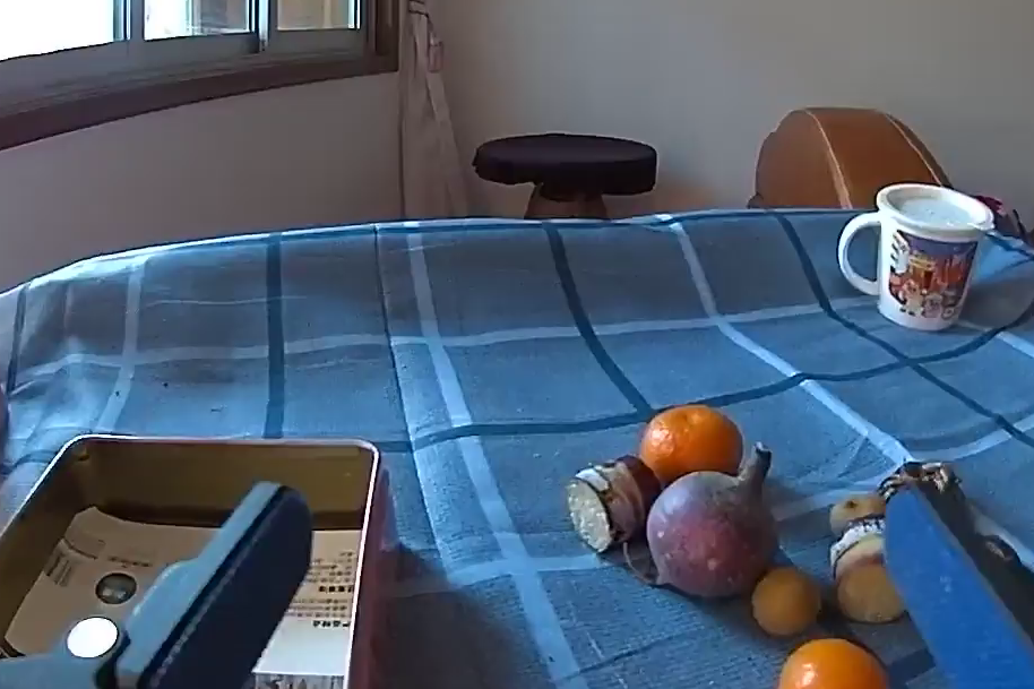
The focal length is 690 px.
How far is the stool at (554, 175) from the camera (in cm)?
219.2
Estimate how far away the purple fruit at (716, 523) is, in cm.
26.1
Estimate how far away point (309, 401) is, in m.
0.375
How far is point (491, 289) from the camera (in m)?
0.482
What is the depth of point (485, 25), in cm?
254.1
